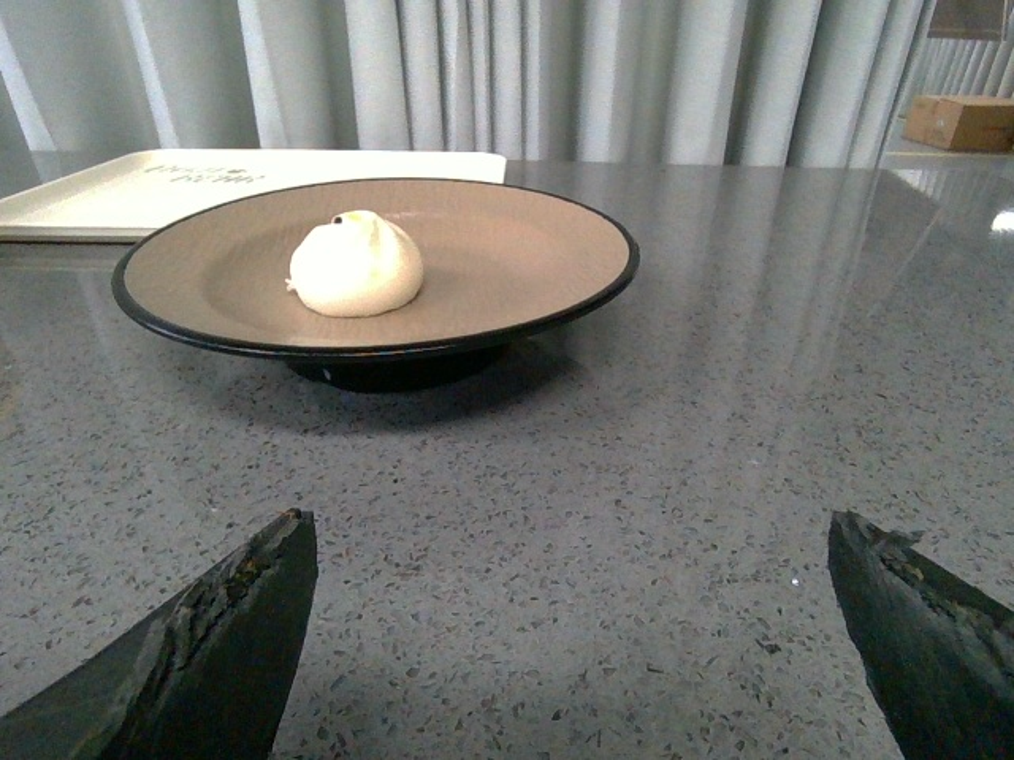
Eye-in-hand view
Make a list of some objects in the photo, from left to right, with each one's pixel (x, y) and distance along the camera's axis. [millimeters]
- cream tray: [127, 198]; 530 mm
- cream dumpling: [360, 263]; 261 mm
- brown round plate: [504, 263]; 326 mm
- white curtain: [800, 83]; 638 mm

